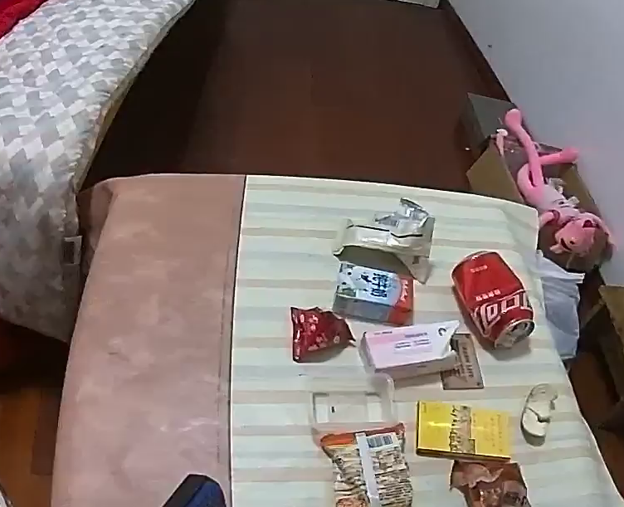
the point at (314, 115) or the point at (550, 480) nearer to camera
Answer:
The point at (550, 480).
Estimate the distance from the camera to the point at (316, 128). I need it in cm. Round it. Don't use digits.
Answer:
One hundred sixty-one centimetres.
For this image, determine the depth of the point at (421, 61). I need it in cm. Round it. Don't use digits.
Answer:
Two hundred eight centimetres.
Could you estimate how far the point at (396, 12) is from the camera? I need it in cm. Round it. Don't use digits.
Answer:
Two hundred forty-six centimetres.
